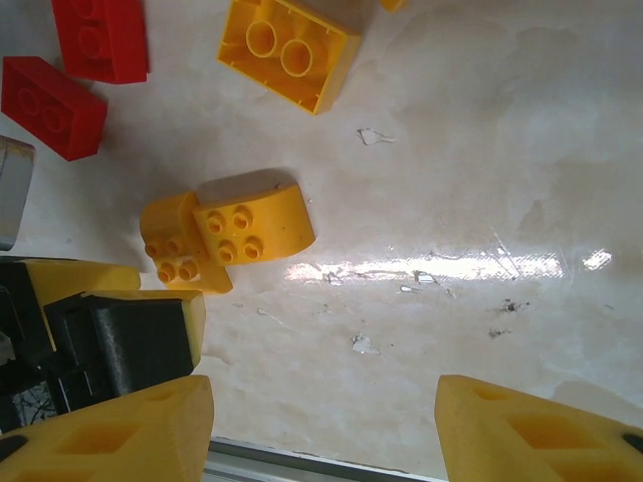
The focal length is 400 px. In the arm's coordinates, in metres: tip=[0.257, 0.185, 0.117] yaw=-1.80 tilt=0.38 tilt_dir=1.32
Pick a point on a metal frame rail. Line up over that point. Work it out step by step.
Metal frame rail: pixel (302, 467)
Where the gripper would land: (409, 228)
Offset right in the picture ≈ -0.061 m
Offset up in the picture ≈ -0.206 m
Picture right, in the arm's axes = (cos(yaw), sin(yaw)) = (cos(-1.80), sin(-1.80)) = (-0.227, -0.974)
Picture up, in the arm's axes = (-sin(yaw), cos(yaw)) = (0.974, -0.227)
Move = offset right × picture right + offset up × picture up = -0.061 × (-0.227, -0.974) + (-0.206) × (0.974, -0.227) = (-0.187, 0.106) m
Goal = tip + move = (0.257, 0.185) + (-0.187, 0.106) = (0.070, 0.291) m
Distance to move = √((-0.187)² + 0.106²) = 0.215 m
Lined up to begin with (within 0.02 m)? 0.215 ≥ 0.02, so no
